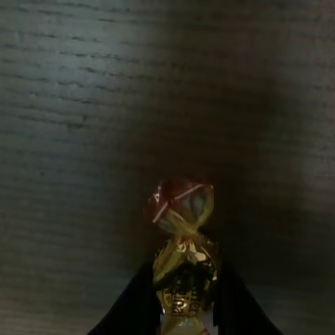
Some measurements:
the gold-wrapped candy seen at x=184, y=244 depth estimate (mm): 83
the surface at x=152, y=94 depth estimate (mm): 83
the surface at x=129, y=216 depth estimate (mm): 94
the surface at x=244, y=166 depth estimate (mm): 86
